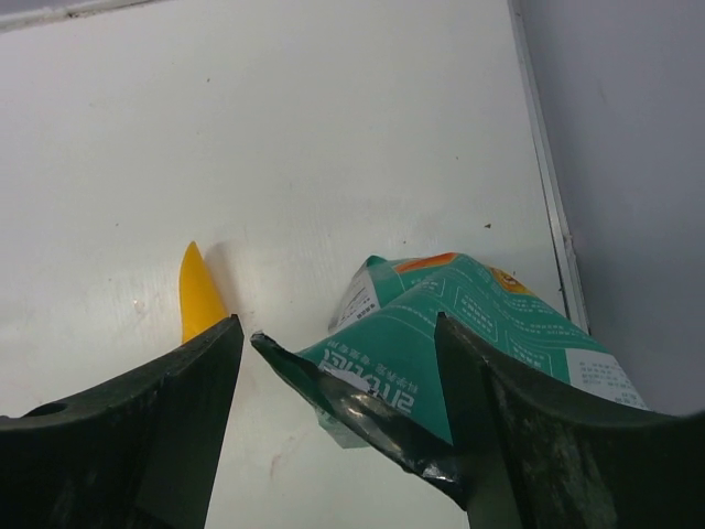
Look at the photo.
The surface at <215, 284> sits 48.6 centimetres from the camera.
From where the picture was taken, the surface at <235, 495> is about 48.1 centimetres away.
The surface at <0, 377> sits 49.3 centimetres from the camera.
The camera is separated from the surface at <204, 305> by 43.7 centimetres.
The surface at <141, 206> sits 49.2 centimetres from the camera.
